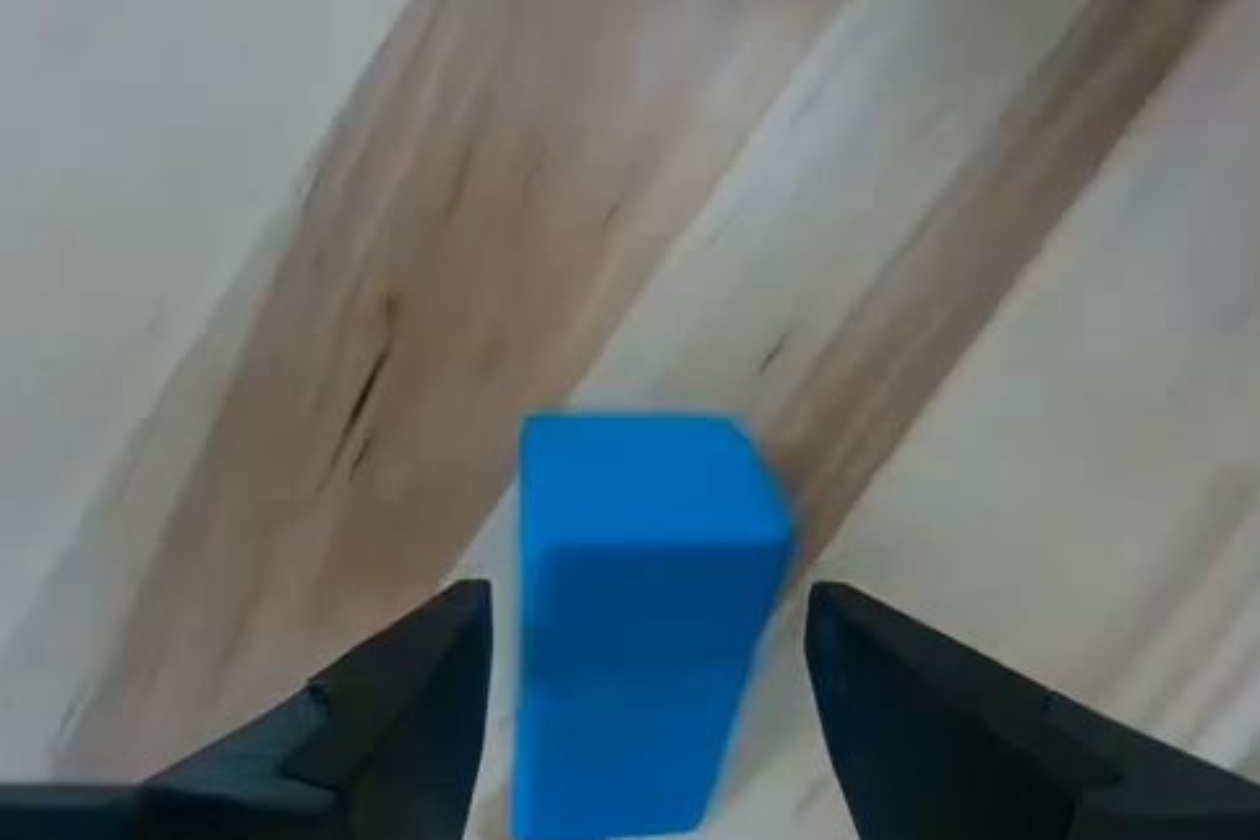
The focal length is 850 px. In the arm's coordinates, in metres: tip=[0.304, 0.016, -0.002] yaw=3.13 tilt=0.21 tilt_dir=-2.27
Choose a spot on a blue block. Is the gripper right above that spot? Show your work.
Blue block: at (637, 614)
Where the gripper would land: (665, 624)
Gap right in the image: about -0.005 m
Gap up in the image: about 0.004 m
Image right, in the arm's axes = (cos(yaw), sin(yaw)) = (cos(3.13), sin(3.13)) = (-1.000, 0.012)
Image up, in the arm's axes = (-sin(yaw), cos(yaw)) = (-0.012, -1.000)
Move = gap right * image right + gap up * image up = -0.005 * (-1.000, 0.012) + 0.004 * (-0.012, -1.000) = (0.005, -0.004) m
Goal = tip + move = (0.304, 0.016) + (0.005, -0.004) = (0.309, 0.012) m
Distance to move = sqrt(0.005^2 + (-0.004)^2) = 0.006 m
Lined up (within 0.02 m)? 0.006 < 0.02, so yes
